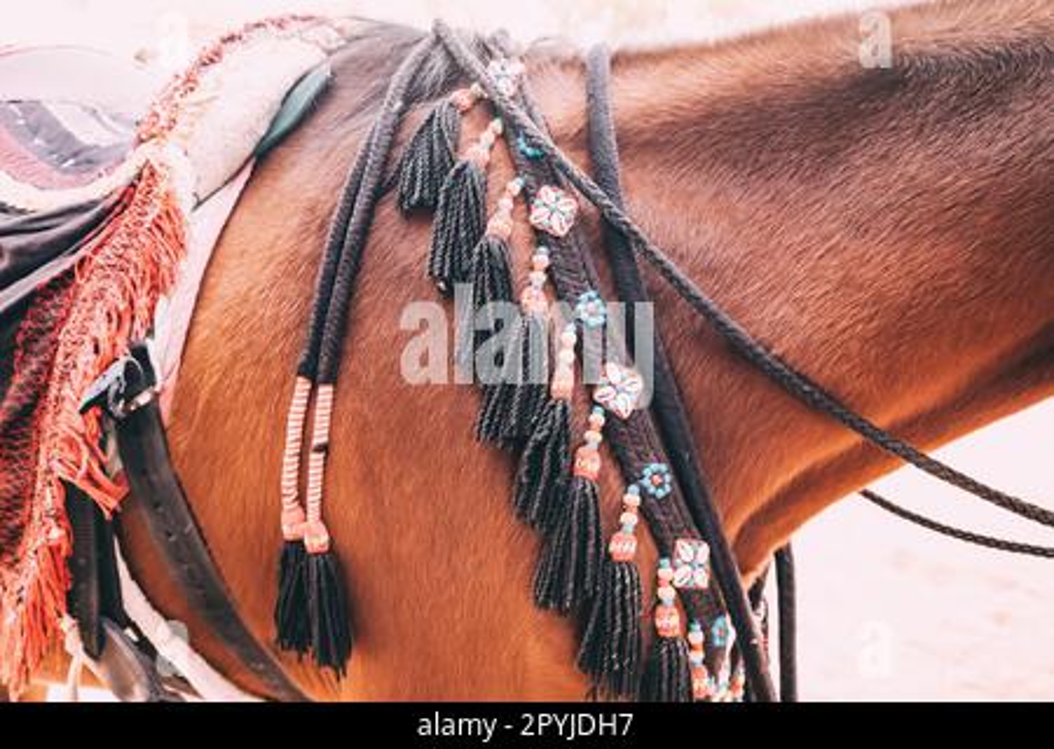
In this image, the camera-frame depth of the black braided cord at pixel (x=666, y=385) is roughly 1.4 m.
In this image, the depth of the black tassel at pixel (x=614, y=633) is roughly 1.3 m.
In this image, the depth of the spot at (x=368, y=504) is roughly 1.4 m.
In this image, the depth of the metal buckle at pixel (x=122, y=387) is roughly 1.4 m.
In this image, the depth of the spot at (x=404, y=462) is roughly 1.4 m.
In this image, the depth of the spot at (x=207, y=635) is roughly 1.5 m.
